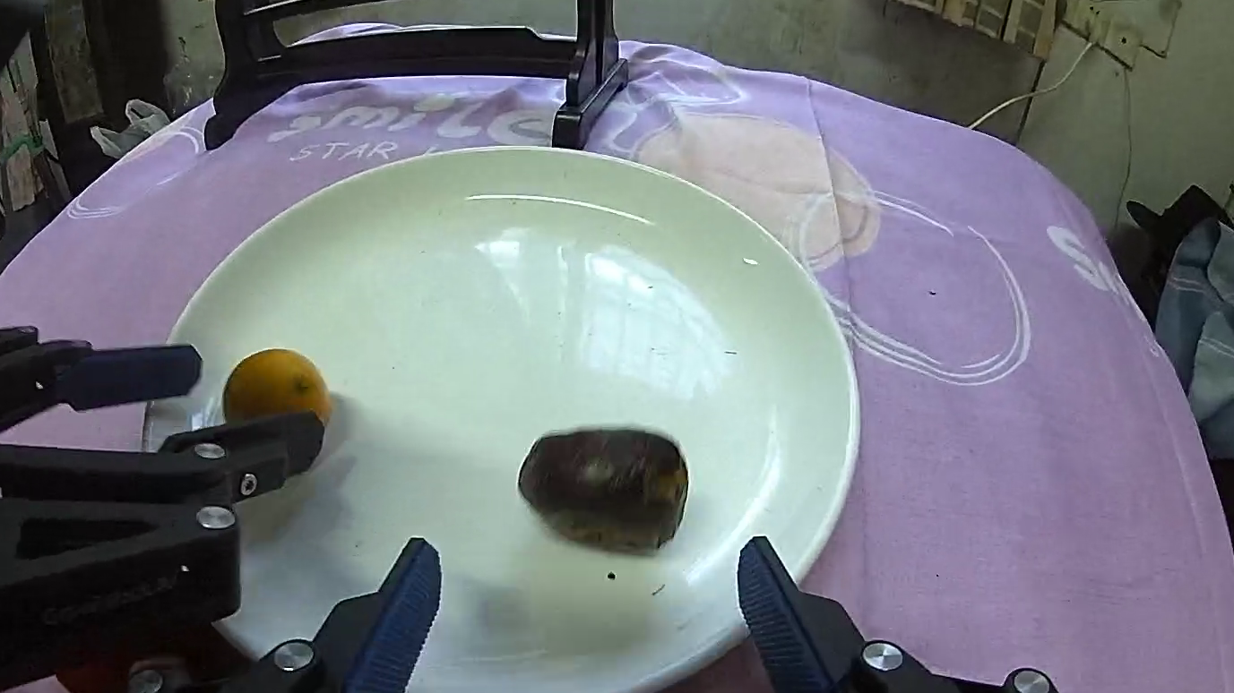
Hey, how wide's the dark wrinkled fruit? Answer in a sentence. The dark wrinkled fruit has a width of 2 inches.
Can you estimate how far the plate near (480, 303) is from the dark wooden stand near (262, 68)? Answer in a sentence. The distance of the dark wooden stand near (262, 68) from the plate near (480, 303) is about 16 inches.
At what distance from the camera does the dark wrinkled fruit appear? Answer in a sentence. The depth of the dark wrinkled fruit is 6 inches.
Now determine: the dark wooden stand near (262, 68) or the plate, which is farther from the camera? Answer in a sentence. Comparing how far the dark wooden stand near (262, 68) and the plate are from the camera, the farther is the dark wooden stand.
